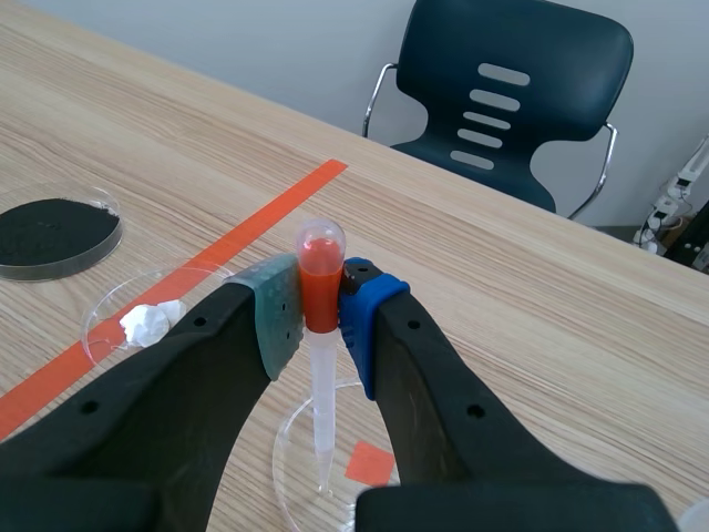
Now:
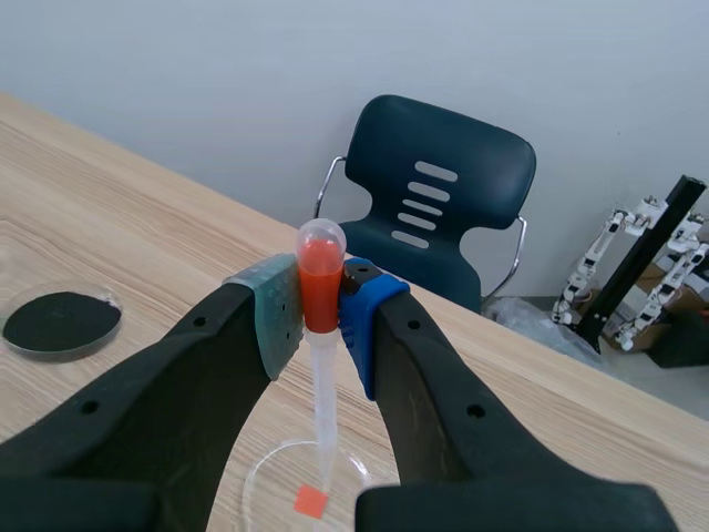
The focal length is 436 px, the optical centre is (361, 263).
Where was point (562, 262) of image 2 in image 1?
[648, 184]
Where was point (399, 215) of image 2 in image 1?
[459, 131]
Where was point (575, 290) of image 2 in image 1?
[662, 217]
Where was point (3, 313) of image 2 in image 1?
out of view
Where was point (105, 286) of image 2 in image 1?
[104, 192]
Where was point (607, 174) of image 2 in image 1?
out of view
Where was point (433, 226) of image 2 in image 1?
[499, 143]
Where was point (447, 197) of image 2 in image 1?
[516, 106]
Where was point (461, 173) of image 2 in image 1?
[535, 74]
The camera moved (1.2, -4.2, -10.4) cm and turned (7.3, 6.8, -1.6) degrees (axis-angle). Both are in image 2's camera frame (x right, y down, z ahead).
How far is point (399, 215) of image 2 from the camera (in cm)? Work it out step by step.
Match in image 1: (459, 131)
Lens distortion: small
Without the rotation = (459, 131) rotated by (-7.3, -6.8, 1.6) degrees = (406, 194)
Disparity in y = 194 - 215 = -21 px
Pixels from centre = 194 - 263 = -69 px
Depth = (focal length × move down - pixels from centre × move ahead) / disparity = (436 × (-4.2) - (-69) × (-10.4)) / (-21) = (-1831.2 - 717.6) / (-21) = -2548.8 / (-21) = 121.4 cm
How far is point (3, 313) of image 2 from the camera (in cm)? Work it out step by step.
Match in image 1: out of view, so can't triangulate
Estimated depth ≈ 35.7 cm
